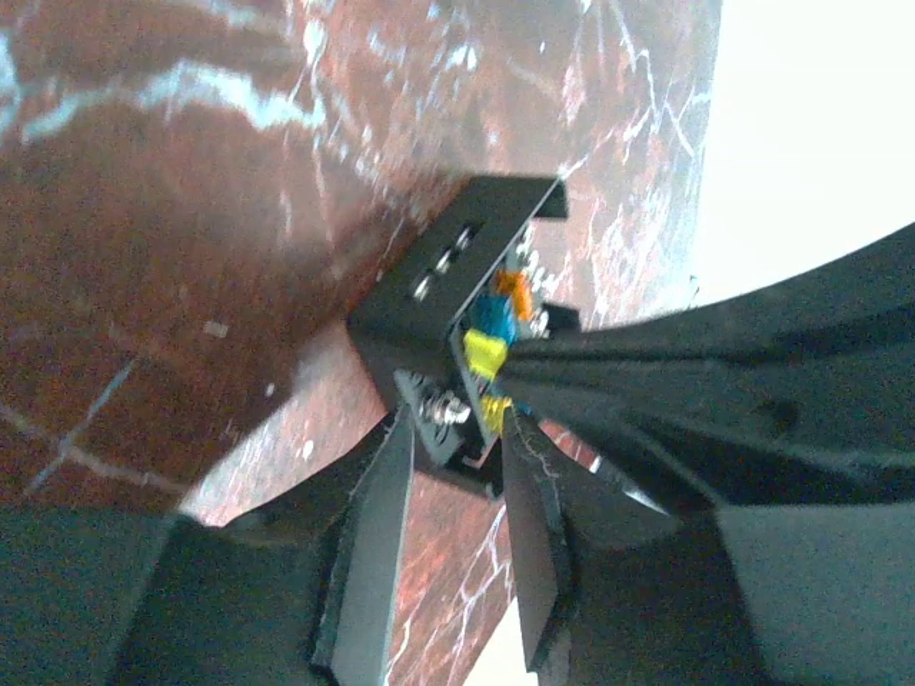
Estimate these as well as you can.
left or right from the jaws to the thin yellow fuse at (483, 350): right
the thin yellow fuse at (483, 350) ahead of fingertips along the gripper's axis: 2cm
